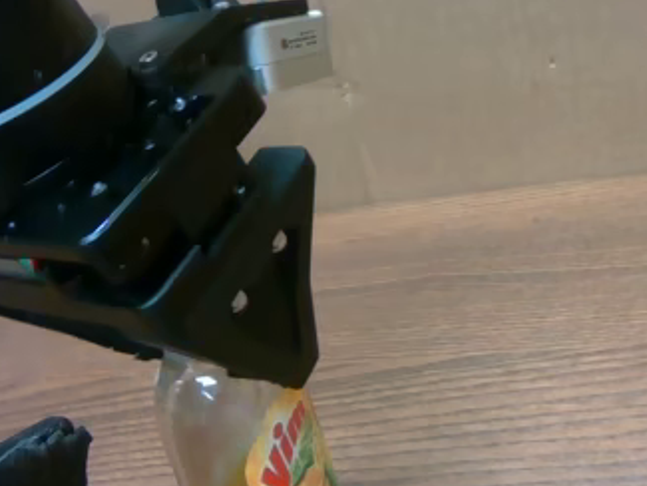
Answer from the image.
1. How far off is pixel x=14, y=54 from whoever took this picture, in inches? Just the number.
5.8
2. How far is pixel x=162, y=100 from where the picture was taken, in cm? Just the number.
17.7
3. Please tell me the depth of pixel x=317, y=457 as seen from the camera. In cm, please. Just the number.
24.9
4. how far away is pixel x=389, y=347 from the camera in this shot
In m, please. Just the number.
0.437
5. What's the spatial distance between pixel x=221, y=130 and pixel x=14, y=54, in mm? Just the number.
46
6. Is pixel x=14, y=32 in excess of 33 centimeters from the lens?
Nope.
